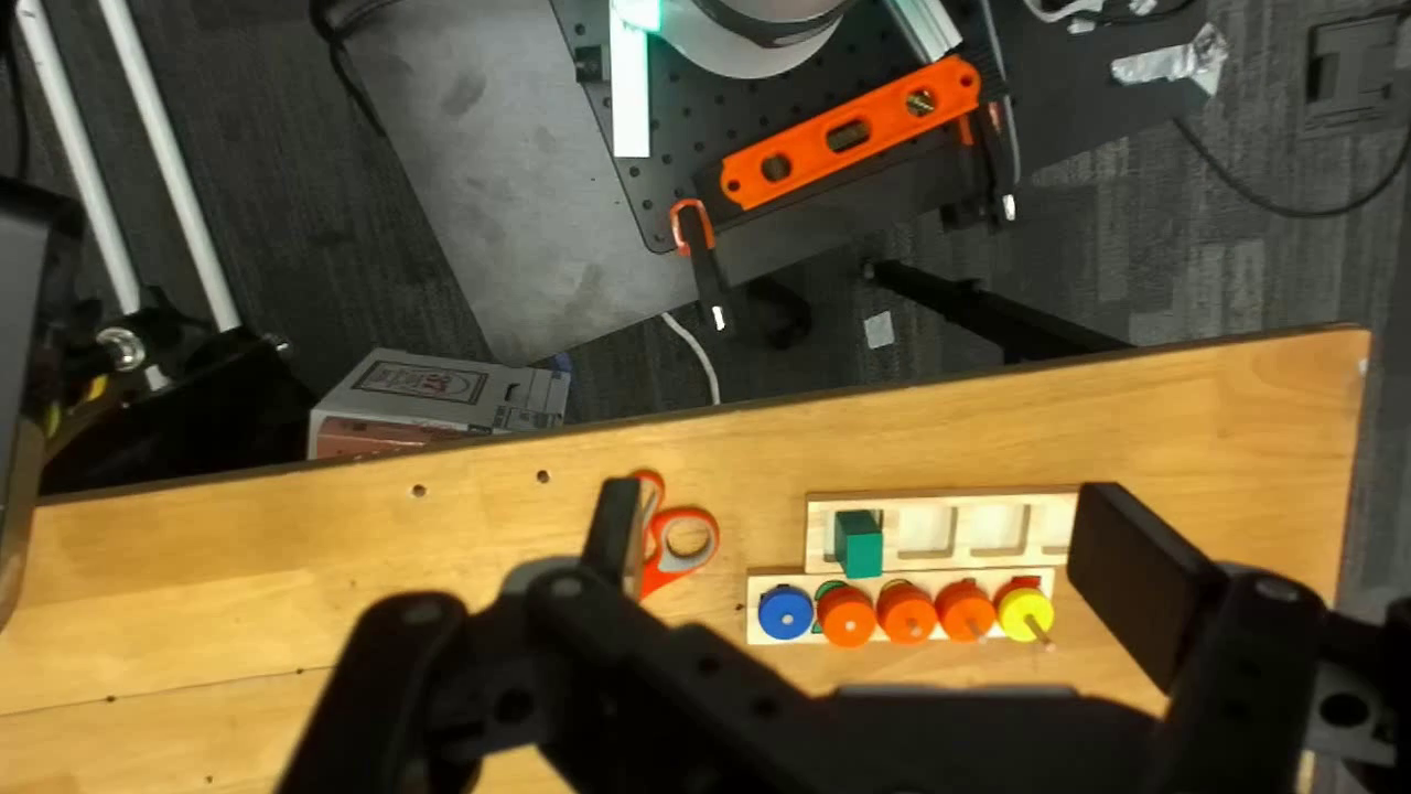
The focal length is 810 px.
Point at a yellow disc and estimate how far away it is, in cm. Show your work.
Pixel: (1026, 602)
Opposite edges: (1003, 630), (1046, 597)
Apparent span = √((1046 - 1003)² + (630 - 597)²) = 54 px
True span ≈ 3.6 cm
Distance = focal length × true span / apparent span = 810 × 3.6 / 54 = 54.0 cm
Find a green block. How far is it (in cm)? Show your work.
Pixel: (854, 522)
Opposite edges: (858, 511), (858, 578)
Apparent span = 578 - 511 = 67 px
True span ≈ 4.4 cm
Distance = focal length × true span / apparent span = 810 × 4.4 / 67 = 53.2 cm
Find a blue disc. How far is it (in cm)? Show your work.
Pixel: (786, 604)
Opposite edges: (758, 613), (812, 613)
Apparent span = 812 - 758 = 54 px
True span ≈ 3.7 cm
Distance = focal length × true span / apparent span = 810 × 3.7 / 54 = 55.5 cm
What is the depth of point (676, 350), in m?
1.352
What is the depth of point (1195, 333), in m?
1.455
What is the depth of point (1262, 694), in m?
0.087
